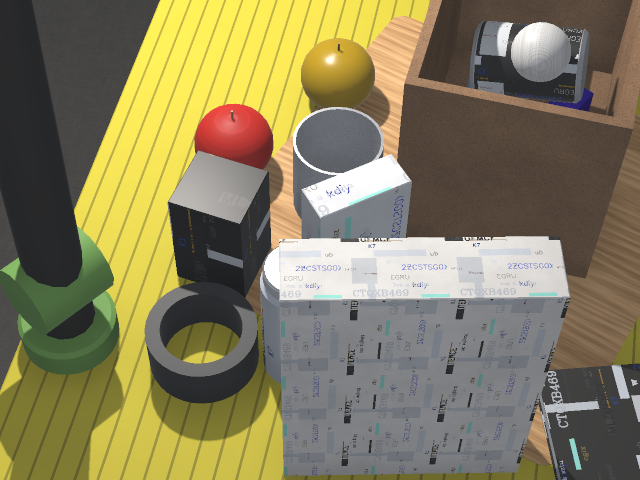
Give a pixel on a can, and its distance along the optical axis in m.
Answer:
[506, 77], 1.222 m

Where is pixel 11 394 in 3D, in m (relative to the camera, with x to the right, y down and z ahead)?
(-0.285, 0.143, 1.139)

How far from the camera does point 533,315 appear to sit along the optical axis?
894 mm

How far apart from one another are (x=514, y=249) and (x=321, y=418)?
22.6cm

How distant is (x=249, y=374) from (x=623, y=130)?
1.317 ft

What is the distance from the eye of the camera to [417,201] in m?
1.201

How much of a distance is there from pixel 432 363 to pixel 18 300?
1.263 feet

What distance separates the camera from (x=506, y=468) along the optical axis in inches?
42.87

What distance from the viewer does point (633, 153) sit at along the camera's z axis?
1.326m

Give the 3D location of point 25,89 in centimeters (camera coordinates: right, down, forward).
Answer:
(-20.7, -10.6, 86.7)

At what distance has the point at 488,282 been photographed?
0.884 meters

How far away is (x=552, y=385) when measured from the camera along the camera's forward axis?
3.706ft

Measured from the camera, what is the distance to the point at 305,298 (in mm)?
874

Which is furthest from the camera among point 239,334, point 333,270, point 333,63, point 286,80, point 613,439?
point 286,80

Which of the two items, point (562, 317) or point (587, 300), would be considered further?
point (587, 300)

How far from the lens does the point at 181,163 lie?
4.301 ft

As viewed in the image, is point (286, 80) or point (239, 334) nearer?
point (239, 334)

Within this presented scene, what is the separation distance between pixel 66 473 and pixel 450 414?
34.8cm
